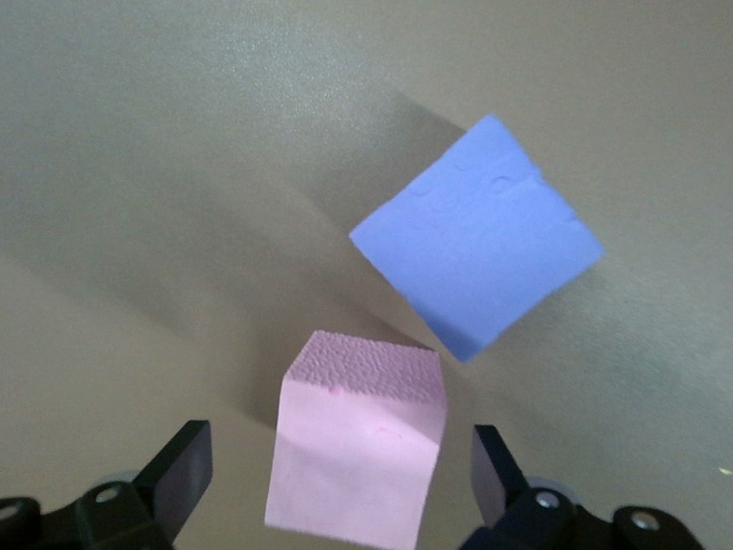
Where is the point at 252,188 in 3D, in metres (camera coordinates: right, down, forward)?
(-0.055, -0.042, 0.206)

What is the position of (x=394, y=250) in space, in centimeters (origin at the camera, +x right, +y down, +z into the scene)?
(0.8, -1.0, 14.6)

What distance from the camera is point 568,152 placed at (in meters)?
0.19

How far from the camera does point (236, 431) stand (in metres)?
0.23

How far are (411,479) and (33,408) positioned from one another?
0.21 m

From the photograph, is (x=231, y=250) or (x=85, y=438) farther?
(x=85, y=438)

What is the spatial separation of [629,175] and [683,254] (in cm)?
4.3

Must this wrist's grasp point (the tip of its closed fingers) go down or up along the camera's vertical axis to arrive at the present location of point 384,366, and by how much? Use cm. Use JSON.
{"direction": "up", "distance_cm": 2.7}

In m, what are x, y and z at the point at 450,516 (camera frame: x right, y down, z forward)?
(0.042, 0.123, 0.231)

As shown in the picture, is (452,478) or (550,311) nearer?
(550,311)

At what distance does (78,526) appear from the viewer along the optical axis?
0.10m

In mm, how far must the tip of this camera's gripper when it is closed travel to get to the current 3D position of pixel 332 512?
27

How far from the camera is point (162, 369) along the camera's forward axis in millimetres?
228

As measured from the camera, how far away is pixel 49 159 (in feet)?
0.69

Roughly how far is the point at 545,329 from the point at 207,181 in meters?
0.17

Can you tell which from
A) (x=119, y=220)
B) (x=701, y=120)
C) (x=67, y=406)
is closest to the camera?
(x=701, y=120)

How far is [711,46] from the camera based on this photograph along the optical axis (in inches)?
7.00

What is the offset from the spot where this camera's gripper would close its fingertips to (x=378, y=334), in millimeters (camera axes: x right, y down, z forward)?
(14, -36, 50)

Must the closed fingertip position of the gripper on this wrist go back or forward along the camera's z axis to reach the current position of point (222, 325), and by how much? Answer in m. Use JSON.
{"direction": "forward", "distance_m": 0.056}

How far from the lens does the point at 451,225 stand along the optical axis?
0.14 meters

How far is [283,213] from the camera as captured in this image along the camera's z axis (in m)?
0.21

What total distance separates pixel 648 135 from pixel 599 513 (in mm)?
183

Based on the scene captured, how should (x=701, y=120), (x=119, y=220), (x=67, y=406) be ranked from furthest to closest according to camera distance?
(x=67, y=406) > (x=119, y=220) > (x=701, y=120)

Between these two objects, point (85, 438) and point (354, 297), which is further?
point (85, 438)

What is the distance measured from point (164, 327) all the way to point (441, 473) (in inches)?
6.28

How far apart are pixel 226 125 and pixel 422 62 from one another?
9.1cm

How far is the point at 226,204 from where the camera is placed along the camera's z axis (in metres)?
0.21
